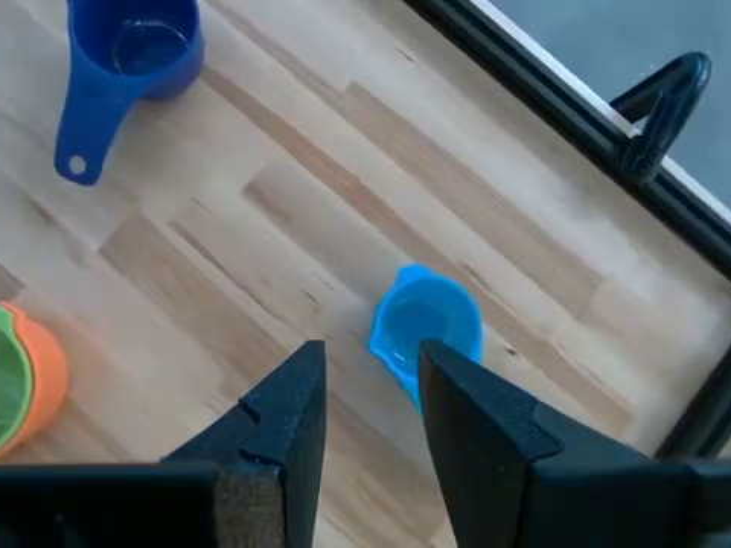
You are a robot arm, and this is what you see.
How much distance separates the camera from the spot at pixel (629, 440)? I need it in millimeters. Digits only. 352
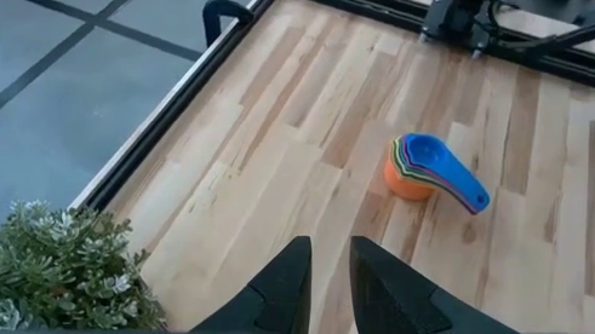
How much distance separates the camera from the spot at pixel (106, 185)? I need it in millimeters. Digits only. 544
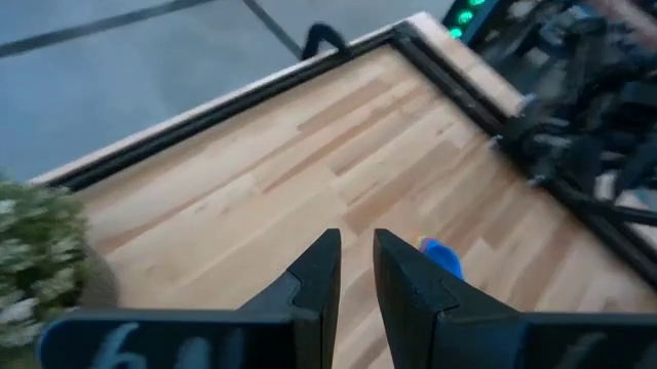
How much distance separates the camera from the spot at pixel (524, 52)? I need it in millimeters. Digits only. 2202
